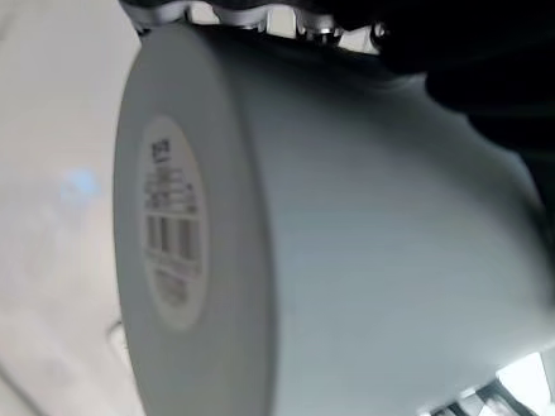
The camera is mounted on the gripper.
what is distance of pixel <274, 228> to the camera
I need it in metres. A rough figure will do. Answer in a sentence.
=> Its depth is about 0.06 m.
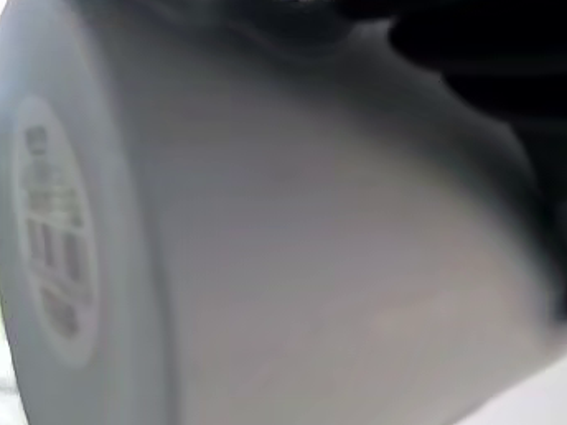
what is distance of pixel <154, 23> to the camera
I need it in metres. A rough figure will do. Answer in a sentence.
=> Its depth is about 0.07 m.
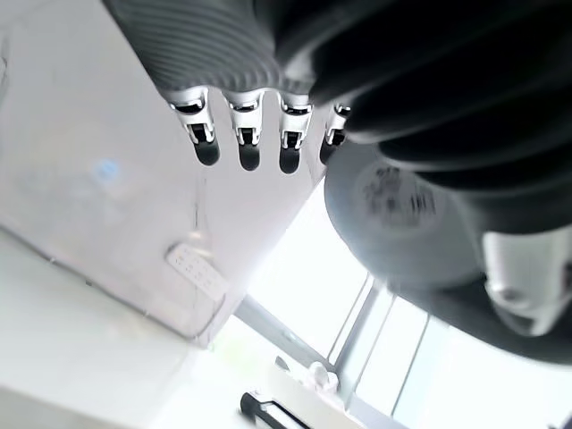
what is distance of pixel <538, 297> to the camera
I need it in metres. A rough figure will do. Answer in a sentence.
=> Its depth is about 0.10 m.
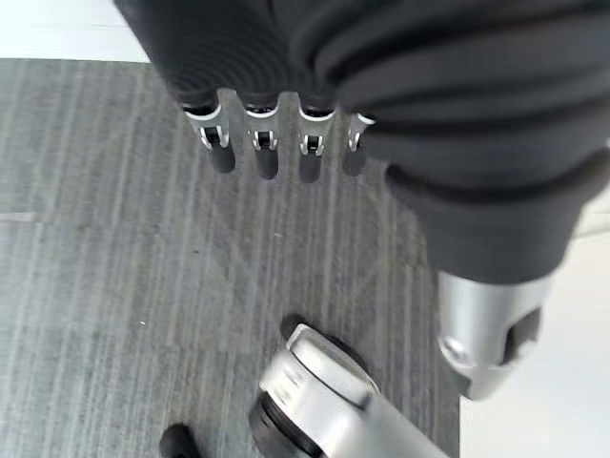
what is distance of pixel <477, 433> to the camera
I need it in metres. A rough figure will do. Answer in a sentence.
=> Its depth is about 0.50 m.
